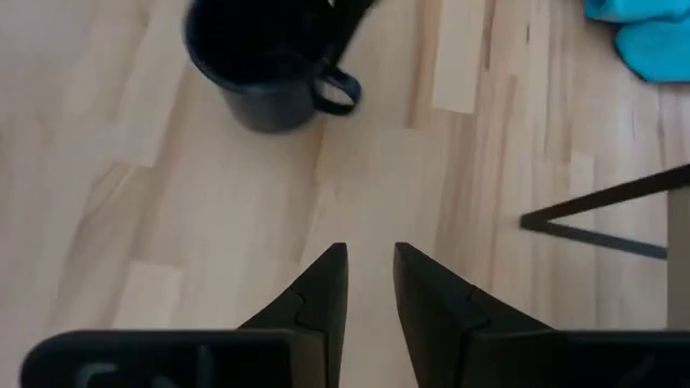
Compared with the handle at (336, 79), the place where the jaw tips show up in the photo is lower.
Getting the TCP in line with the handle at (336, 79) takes 1.6 centimeters left and 4.6 centimeters up.
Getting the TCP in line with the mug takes 6.6 centimeters left and 6.5 centimeters up.
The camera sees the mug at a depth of 29.4 centimeters.
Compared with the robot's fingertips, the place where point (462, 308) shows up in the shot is lower.
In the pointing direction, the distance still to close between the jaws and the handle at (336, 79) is 17.5 centimeters.
